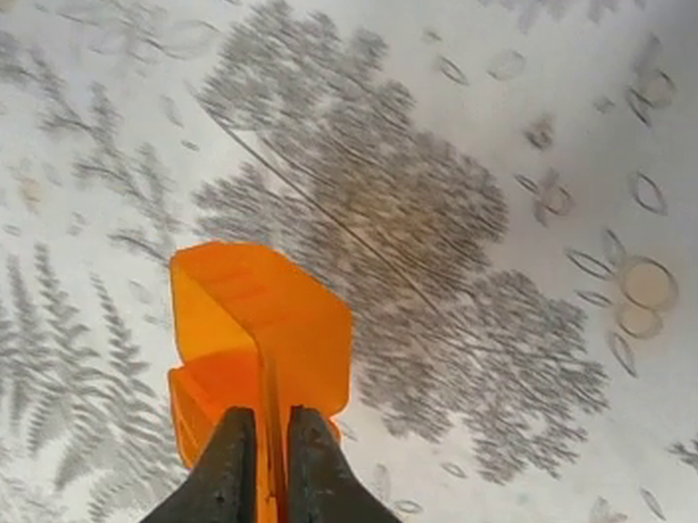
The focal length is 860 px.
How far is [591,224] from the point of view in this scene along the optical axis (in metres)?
0.179

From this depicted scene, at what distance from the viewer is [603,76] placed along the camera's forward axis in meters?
0.171

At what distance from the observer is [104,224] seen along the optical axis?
269 millimetres

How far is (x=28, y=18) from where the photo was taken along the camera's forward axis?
0.268m

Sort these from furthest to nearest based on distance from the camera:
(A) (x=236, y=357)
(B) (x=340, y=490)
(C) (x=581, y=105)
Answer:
(C) (x=581, y=105) > (A) (x=236, y=357) > (B) (x=340, y=490)

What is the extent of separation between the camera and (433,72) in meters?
0.192

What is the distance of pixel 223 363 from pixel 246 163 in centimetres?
8.6

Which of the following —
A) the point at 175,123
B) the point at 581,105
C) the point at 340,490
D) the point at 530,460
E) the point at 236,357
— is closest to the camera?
the point at 340,490

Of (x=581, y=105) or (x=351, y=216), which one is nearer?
(x=581, y=105)

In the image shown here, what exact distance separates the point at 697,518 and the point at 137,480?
0.601 ft

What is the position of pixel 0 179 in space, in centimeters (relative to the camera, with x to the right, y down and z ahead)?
(-12.4, -2.9, 29.7)

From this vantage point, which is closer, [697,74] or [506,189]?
[697,74]

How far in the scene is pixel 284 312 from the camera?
0.160m

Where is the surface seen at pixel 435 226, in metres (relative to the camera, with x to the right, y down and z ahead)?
(0.019, -0.008, 0.200)

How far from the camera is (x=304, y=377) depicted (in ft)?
0.517

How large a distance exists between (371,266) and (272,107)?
0.157 ft

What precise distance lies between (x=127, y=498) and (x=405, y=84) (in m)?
0.182

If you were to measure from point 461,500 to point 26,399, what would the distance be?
0.186 m

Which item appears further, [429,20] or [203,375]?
[429,20]

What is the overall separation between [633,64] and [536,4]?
2.3 cm

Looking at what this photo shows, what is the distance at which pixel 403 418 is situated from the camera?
0.216 metres

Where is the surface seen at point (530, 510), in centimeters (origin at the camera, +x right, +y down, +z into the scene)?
(4.2, 5.8, 20.1)

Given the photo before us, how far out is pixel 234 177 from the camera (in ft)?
0.761
